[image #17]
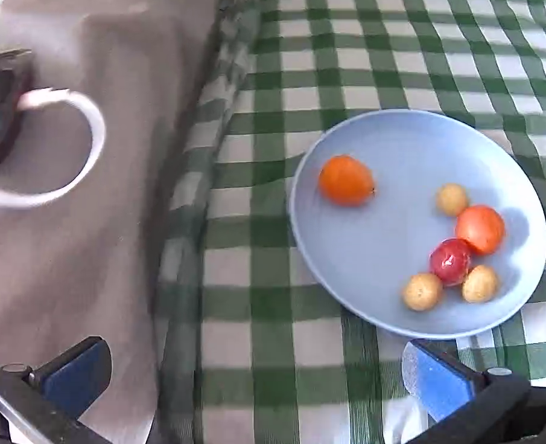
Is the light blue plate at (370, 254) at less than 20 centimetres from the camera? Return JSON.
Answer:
{"result": false}
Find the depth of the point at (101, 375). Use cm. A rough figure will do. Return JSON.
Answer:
{"result_cm": 12}
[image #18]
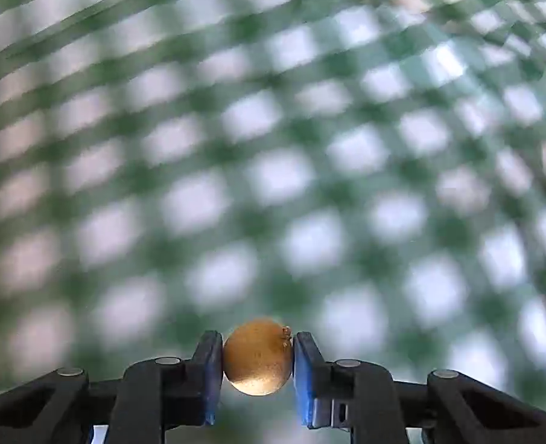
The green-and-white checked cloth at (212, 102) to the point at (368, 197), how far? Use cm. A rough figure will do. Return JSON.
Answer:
{"result_cm": 14}
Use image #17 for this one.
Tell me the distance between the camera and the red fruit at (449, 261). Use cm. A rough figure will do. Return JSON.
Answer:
{"result_cm": 29}
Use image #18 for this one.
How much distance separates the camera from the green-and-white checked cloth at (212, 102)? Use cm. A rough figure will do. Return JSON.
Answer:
{"result_cm": 33}
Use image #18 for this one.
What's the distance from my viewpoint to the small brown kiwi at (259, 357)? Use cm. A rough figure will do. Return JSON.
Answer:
{"result_cm": 13}
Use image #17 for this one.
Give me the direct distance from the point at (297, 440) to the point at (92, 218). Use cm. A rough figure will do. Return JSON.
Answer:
{"result_cm": 18}
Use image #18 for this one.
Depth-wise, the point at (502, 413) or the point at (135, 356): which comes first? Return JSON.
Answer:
{"result": "point at (502, 413)"}
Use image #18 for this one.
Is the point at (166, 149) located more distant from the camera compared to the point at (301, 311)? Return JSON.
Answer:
{"result": true}
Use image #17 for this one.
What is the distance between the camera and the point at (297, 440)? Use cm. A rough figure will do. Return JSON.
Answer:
{"result_cm": 26}
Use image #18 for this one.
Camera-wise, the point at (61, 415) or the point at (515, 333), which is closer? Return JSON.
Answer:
{"result": "point at (61, 415)"}
